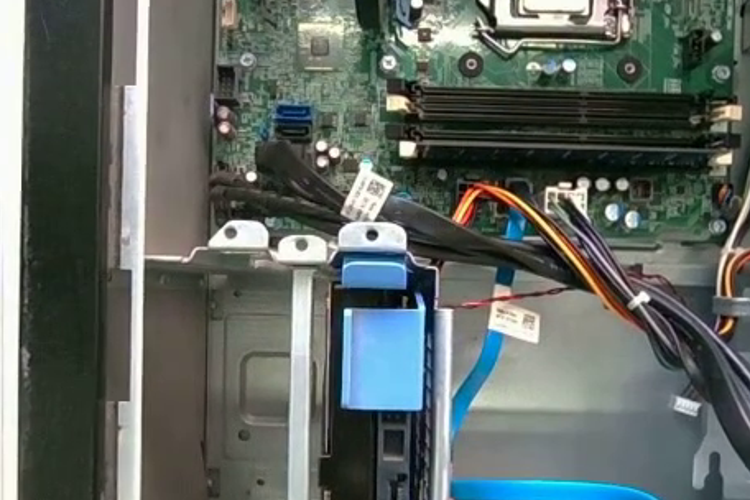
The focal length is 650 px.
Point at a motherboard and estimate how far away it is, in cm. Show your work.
Location: (538, 48)
Opposite edges: (217, 73), (732, 73)
Size in pixels = 732 - 217 = 515 px
Physical size ~ 24.0 cm
Distance from the camera = focal length * physical size / size in pixels = 650 * 24.0 / 515 = 30.3 cm
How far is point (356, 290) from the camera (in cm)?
17.0
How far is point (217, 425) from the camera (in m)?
0.321
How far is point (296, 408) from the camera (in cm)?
17.0
